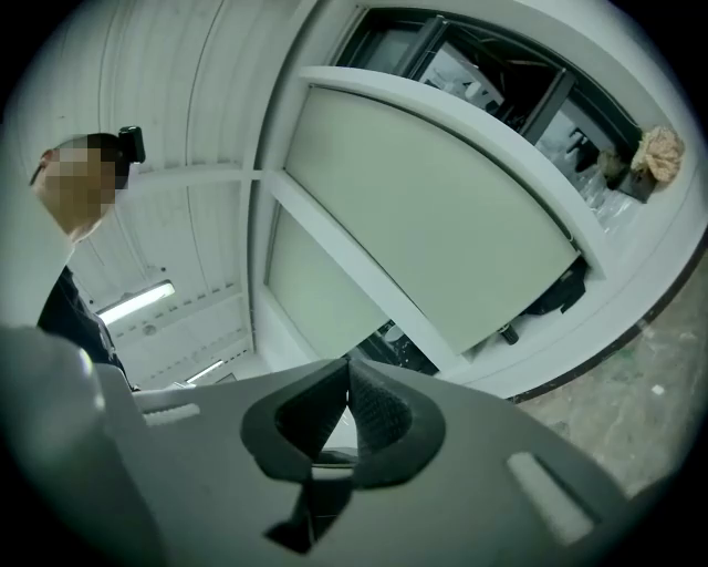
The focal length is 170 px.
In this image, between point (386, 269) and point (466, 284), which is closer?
point (466, 284)

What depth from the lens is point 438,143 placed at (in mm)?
555

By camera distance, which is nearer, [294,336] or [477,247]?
[477,247]

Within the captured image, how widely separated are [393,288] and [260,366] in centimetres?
504.4

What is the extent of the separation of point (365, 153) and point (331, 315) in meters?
1.30

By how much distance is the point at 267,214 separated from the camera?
1.50 m

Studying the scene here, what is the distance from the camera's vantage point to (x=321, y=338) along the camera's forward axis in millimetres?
1813

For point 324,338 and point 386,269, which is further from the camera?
point 324,338

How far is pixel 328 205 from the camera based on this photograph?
3.443 ft

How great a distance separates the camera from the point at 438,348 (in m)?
0.82

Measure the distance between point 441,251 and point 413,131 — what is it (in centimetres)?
58.4

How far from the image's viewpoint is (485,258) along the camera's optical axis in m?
0.59

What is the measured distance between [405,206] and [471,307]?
571mm

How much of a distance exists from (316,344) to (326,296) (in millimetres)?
829

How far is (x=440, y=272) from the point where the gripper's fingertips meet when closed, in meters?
0.76

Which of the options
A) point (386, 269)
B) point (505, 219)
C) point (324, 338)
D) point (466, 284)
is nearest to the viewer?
point (505, 219)

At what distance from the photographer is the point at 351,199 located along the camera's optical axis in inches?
36.34

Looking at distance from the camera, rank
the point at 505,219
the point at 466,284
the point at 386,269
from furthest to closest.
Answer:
the point at 386,269 → the point at 466,284 → the point at 505,219

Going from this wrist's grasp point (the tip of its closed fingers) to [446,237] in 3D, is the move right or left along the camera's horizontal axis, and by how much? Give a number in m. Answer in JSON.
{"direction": "right", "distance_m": 0.415}

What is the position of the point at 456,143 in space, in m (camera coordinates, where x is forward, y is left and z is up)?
(0.515, -0.427, 0.570)

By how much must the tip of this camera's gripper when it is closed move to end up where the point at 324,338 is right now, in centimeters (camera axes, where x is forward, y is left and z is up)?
(166.0, 32.0, -59.9)

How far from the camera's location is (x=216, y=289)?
1983 mm

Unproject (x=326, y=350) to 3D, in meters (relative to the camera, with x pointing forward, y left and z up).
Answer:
(1.838, 0.319, -0.829)

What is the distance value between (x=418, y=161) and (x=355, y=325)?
121.2 cm

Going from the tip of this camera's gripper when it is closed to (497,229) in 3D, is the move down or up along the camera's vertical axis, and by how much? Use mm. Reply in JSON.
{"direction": "up", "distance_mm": 251}

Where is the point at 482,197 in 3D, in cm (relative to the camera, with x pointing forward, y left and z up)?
(52.9, -51.5, 32.8)

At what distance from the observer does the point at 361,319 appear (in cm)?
131.2
